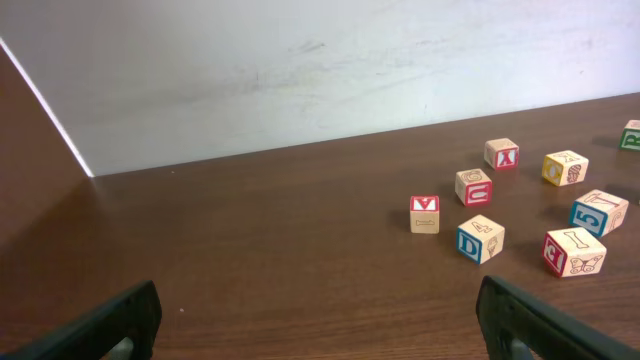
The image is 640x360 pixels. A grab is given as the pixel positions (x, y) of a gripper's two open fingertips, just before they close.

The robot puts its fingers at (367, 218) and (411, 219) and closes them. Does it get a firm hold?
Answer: No

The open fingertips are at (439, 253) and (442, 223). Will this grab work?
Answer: No

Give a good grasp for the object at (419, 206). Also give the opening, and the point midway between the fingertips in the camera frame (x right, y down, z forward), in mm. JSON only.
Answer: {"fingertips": [[402, 220], [448, 221]], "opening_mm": 51, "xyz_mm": [119, 46, 367]}

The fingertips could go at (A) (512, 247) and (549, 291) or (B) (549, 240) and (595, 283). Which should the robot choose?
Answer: B

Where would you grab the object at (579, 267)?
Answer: [[538, 267], [609, 259]]

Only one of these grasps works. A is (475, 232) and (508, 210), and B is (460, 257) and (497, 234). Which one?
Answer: B

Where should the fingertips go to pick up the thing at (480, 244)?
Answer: [[436, 234], [513, 271]]

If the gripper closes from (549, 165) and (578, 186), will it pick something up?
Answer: Yes

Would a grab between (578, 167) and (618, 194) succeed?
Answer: No

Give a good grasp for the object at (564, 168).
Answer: [[540, 162], [591, 190]]

